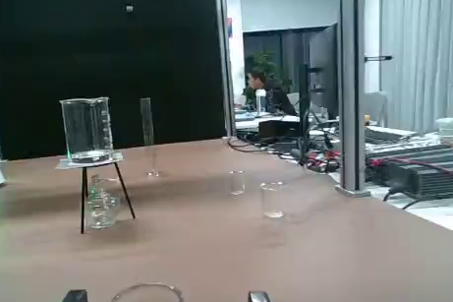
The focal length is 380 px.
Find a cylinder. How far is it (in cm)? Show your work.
Pixel: (85, 115)
Endpoints: (84, 98), (91, 163)
Apparent size = √((91 - 84)² + (163 - 98)²) = 65 px
Real size ≈ 12.0 cm
Depth = focal length · real size / apparent size = 380 · 12.0 / 65 = 70.2 cm
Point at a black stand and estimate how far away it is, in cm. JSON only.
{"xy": [85, 194], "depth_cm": 75.1}
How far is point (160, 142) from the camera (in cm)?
193.1
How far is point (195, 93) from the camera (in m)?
1.896
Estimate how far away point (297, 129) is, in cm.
160.3
